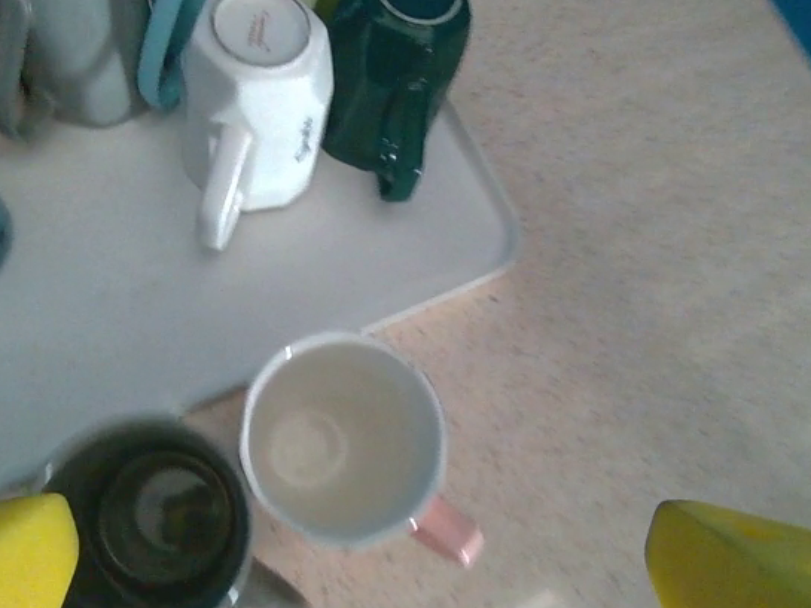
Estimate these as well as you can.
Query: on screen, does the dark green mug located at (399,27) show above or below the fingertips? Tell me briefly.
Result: In the photo, the dark green mug located at (399,27) is above the fingertips.
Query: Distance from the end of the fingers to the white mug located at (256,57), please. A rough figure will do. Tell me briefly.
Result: Looks like 232 millimeters.
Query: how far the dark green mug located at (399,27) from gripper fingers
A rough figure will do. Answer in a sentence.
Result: I estimate 260 millimeters.
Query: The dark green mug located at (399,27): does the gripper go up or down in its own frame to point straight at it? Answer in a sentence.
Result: It's up.
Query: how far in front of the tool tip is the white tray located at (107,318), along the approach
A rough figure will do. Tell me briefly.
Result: 218 millimeters ahead.
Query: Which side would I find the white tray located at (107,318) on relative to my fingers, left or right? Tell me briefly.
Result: My answer: left.
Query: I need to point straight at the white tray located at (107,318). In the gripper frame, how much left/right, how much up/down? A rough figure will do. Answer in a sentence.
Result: Move 142 millimeters to the left and 75 millimeters down.
